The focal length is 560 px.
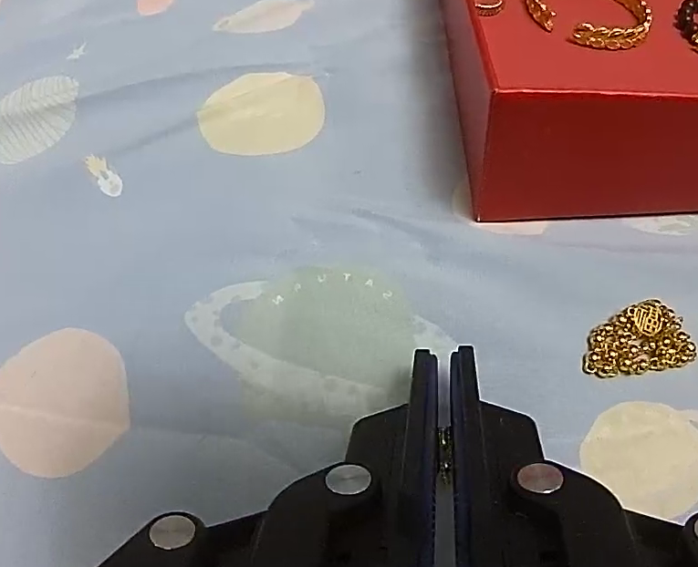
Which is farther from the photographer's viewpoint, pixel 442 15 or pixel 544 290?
pixel 442 15

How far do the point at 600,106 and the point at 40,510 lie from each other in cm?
17.5

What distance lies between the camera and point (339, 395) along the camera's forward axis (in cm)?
13.7

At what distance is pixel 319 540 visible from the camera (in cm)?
7.0

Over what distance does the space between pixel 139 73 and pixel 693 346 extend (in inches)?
8.67

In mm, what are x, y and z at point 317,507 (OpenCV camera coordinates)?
(-5, 32, 77)

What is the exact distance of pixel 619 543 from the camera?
2.44 inches

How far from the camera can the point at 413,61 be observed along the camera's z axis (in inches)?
7.85

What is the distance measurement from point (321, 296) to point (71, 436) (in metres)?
0.08

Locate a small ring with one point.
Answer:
[491, 6]

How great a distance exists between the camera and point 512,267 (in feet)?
0.50

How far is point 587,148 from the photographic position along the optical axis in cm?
13.2

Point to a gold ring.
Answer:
[444, 441]

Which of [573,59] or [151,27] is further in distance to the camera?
[151,27]

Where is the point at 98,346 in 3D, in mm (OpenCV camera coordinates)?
(-71, 19, 148)

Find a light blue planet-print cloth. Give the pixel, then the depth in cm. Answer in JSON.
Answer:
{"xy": [125, 126], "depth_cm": 19.3}

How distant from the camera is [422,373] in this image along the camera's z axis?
0.11 metres

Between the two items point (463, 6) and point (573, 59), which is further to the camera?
point (573, 59)

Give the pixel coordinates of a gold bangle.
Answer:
[589, 7]

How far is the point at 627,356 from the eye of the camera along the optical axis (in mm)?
135

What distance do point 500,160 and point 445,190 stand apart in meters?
0.03
